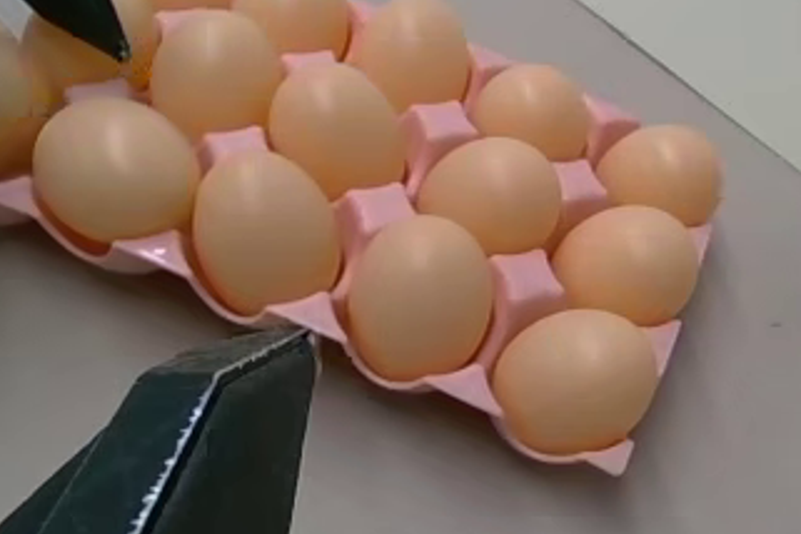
Measured across, the egg at (420, 293) comes to 3.8 cm.
